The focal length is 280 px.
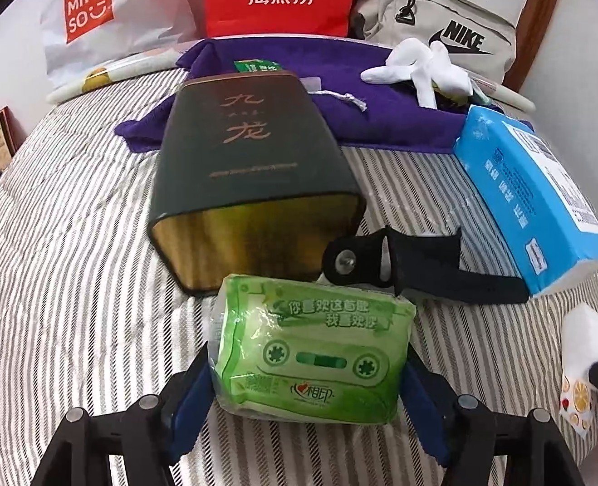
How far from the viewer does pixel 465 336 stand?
0.130 meters

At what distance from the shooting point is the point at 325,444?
0.098 metres

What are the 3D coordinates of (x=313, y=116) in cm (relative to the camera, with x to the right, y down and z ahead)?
(0.6, -6.0, 12.2)

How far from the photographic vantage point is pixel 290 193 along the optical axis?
0.090 metres

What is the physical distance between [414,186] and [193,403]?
19.5 cm

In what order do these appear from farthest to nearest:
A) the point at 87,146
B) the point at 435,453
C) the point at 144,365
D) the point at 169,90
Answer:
1. the point at 169,90
2. the point at 87,146
3. the point at 144,365
4. the point at 435,453

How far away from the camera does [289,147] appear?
0.338ft

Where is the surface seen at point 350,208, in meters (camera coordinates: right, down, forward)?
(0.019, -0.013, 0.101)

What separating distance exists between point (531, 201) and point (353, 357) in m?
0.164

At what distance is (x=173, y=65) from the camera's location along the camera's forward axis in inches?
11.73

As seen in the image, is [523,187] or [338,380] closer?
[338,380]

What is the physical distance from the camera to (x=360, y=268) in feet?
0.379

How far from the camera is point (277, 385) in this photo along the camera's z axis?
0.284ft

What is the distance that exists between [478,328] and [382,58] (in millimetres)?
359

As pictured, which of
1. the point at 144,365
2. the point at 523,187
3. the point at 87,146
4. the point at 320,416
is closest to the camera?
the point at 320,416

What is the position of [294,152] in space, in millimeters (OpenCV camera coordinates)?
(-2, -34, 102)

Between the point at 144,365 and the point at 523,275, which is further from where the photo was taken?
the point at 523,275

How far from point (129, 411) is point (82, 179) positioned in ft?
0.683

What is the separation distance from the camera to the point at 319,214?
0.328ft

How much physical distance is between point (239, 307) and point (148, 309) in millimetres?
65

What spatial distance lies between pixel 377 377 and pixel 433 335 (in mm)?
60

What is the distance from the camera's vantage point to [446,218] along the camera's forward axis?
179 mm

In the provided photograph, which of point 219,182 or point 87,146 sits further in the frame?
point 87,146
